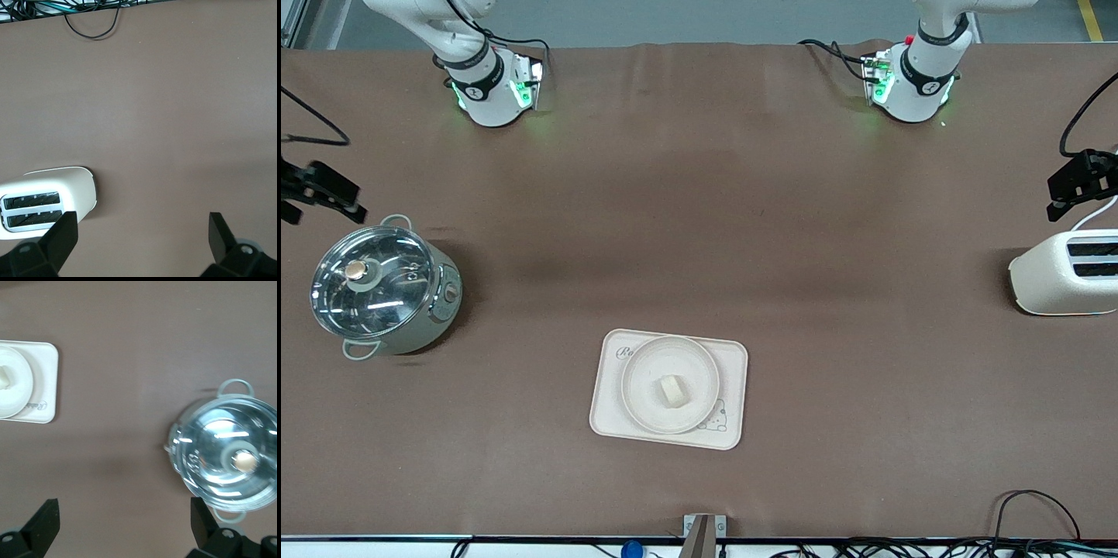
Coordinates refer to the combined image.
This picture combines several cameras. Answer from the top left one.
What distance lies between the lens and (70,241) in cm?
14.4

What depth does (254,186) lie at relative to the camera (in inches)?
23.99

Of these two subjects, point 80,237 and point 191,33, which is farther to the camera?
point 80,237

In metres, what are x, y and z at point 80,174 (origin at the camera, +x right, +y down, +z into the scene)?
(-0.152, 0.096, 0.605)

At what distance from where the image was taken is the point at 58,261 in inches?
4.95

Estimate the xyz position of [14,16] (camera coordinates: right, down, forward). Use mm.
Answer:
(-350, -345, 666)

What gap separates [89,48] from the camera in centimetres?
64.7

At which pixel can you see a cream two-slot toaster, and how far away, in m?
[40, 202], 0.538 m

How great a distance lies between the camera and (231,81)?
1.990ft

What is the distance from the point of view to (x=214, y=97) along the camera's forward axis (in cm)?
61.4

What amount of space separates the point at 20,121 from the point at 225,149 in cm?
59.9

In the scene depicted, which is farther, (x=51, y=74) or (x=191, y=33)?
(x=51, y=74)

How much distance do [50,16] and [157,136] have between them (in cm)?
45.9

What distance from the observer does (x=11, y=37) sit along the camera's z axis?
0.67 m

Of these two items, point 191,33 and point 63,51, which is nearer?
point 191,33

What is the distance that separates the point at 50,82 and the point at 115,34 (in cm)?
23.1

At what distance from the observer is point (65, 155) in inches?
26.29

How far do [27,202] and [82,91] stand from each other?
322 mm
